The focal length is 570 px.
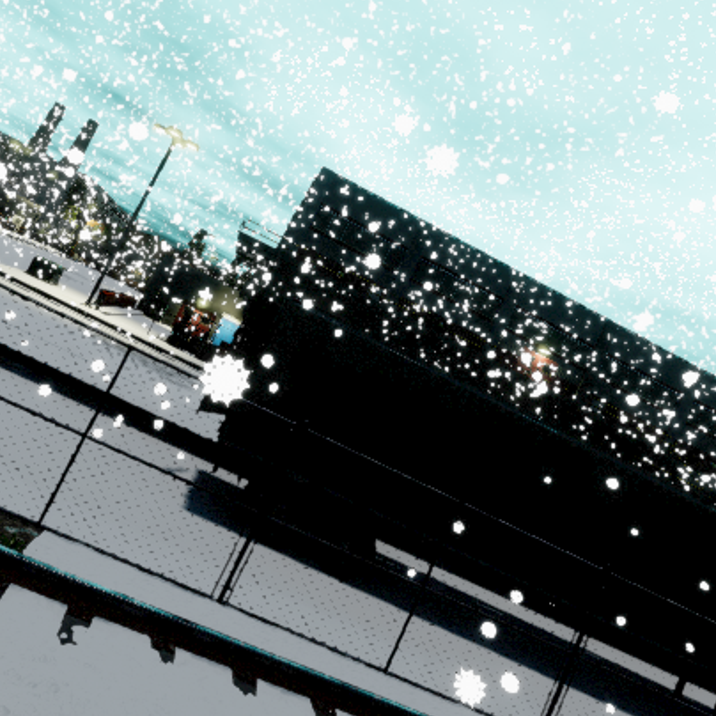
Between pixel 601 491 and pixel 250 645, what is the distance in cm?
786

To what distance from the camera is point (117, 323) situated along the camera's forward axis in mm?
27092

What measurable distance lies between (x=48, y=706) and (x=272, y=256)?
117 ft

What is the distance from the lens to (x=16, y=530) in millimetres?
5517

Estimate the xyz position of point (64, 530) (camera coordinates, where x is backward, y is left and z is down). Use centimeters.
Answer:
(-620, 321, 184)

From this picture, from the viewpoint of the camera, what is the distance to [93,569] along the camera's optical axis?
5441 mm

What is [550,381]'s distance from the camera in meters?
43.3

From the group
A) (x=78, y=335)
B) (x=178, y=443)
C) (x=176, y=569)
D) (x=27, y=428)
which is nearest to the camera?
(x=176, y=569)

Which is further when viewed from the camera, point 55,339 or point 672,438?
point 672,438

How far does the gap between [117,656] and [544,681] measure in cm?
853

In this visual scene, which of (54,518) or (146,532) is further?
(146,532)

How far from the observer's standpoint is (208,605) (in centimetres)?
609

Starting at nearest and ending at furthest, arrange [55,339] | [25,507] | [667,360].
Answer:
[25,507], [55,339], [667,360]

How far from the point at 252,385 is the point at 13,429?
392cm

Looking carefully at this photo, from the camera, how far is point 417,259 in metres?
40.2

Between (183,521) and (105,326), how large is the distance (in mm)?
18787

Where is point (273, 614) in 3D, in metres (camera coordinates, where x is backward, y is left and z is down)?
(-6.91, 1.01, 2.91)

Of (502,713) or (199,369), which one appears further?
(199,369)

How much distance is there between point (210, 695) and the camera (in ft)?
15.4

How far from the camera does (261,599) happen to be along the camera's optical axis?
708 cm

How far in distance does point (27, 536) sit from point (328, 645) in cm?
342

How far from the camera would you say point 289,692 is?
5.29m

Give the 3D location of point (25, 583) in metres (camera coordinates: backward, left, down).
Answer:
(-4.64, 2.70, 1.80)
